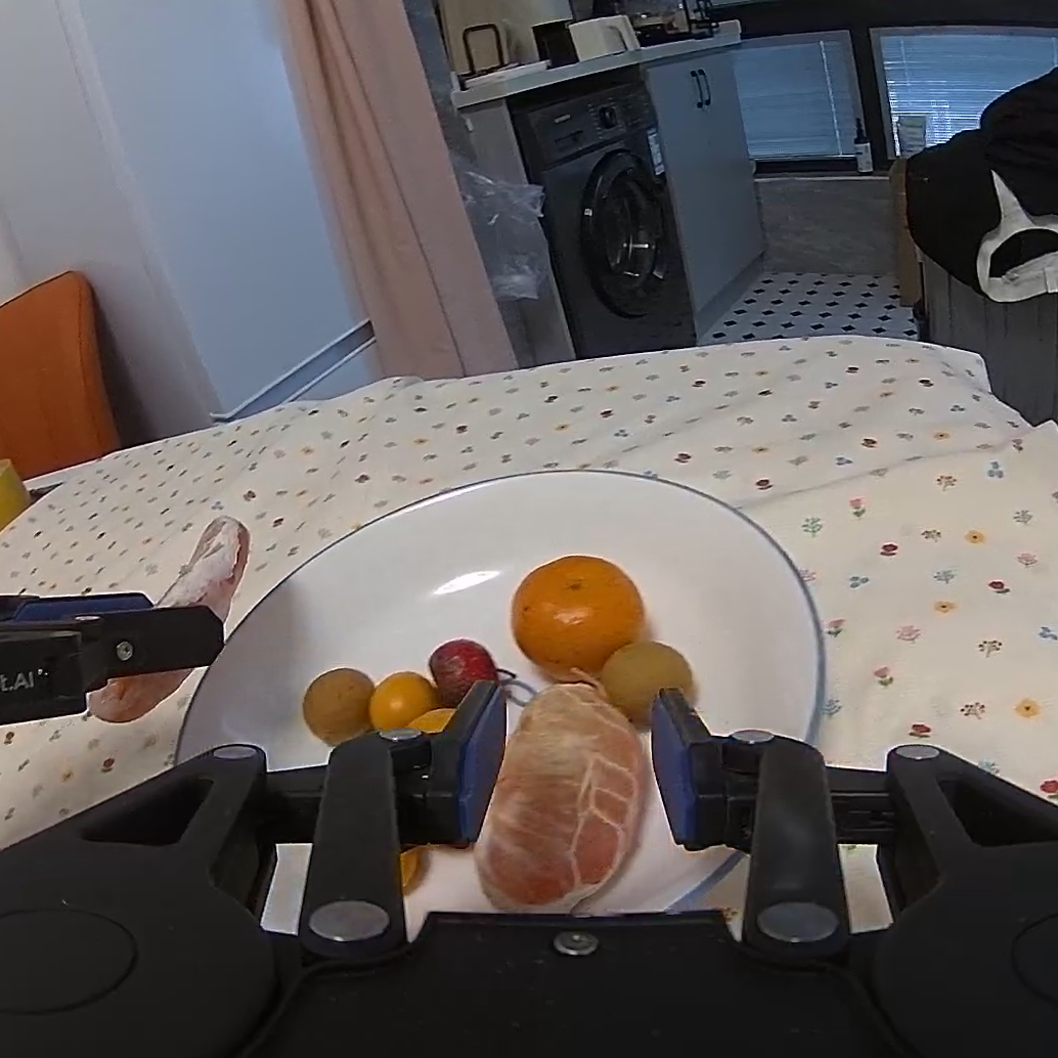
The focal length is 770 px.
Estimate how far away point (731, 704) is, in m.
0.215
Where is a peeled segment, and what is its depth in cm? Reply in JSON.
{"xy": [562, 825], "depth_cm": 17.8}
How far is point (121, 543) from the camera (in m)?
0.435
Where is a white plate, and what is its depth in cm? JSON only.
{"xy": [426, 575], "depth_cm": 29.4}
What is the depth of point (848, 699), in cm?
21.9
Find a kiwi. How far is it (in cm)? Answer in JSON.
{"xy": [647, 667], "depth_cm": 21.9}
